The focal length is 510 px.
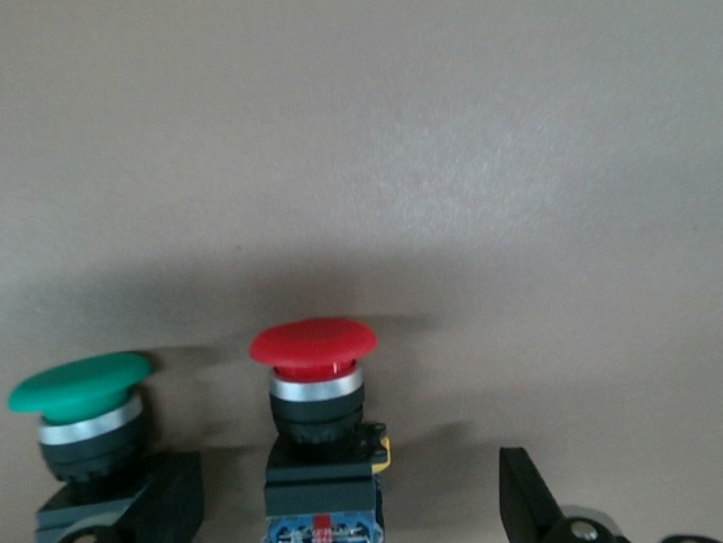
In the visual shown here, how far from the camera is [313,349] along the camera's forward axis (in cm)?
15.3

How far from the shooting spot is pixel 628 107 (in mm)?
166

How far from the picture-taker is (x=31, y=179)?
17.3cm

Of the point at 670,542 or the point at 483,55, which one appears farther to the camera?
the point at 483,55

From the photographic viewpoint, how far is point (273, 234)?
6.81 inches

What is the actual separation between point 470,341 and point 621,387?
5.7 cm

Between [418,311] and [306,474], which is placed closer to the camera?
[306,474]

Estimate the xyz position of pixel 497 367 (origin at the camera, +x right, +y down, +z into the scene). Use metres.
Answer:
(0.048, 0.034, 0.175)

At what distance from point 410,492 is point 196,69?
6.44 inches

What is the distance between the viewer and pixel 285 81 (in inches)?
6.63

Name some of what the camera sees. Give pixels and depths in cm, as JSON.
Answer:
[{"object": "green button", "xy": [78, 383], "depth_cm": 15.7}]

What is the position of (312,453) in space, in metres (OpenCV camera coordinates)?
(-0.015, 0.056, 0.156)

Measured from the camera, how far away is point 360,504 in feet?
0.50

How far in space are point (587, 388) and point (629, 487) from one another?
4.1cm

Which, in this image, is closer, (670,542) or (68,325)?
(670,542)

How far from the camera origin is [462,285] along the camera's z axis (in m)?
0.17

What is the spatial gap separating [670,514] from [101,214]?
0.749 feet

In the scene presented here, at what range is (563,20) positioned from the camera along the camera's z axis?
16.4 cm
